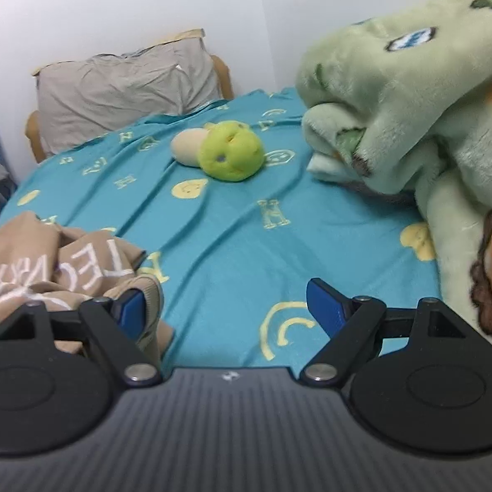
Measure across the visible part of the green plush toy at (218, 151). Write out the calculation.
Actual size ≈ 10.8 cm
Edge pixels: (214, 123), (222, 180)
Size in pixels = sqrt((222 - 214)^2 + (180 - 123)^2) = 58 px
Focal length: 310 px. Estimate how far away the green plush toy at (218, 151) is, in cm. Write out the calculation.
Depth = focal length * actual size / size in pixels = 310 * 10.8 / 58 = 57.7 cm
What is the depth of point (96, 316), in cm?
8.0
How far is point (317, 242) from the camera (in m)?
0.367
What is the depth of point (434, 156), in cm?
27.9
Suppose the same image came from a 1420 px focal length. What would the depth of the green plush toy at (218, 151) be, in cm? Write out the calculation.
Depth = focal length * actual size / size in pixels = 1420 * 10.8 / 58 = 264.4 cm
